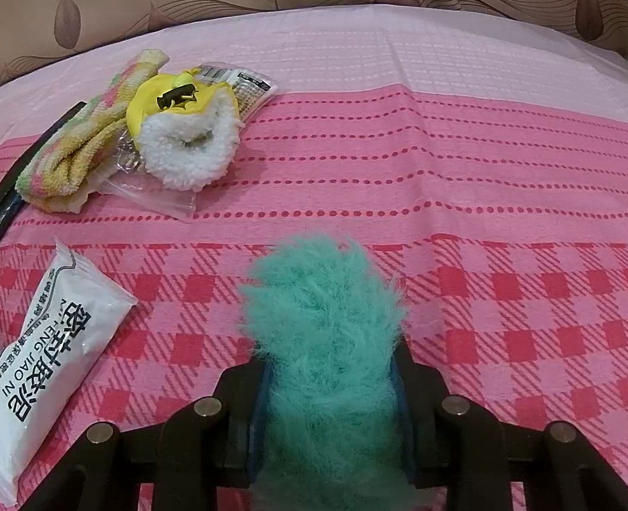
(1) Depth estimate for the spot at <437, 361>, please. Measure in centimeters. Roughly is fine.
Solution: Roughly 12 cm.
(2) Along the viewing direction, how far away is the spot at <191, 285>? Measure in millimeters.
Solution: Depth: 146 mm.
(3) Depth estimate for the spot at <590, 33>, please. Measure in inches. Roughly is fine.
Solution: It's about 12 in away.
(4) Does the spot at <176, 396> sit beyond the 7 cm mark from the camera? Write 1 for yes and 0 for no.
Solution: 1
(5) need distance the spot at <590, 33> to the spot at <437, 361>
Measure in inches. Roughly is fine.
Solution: That's roughly 20 in.
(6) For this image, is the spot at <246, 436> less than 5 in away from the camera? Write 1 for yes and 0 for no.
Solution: 1
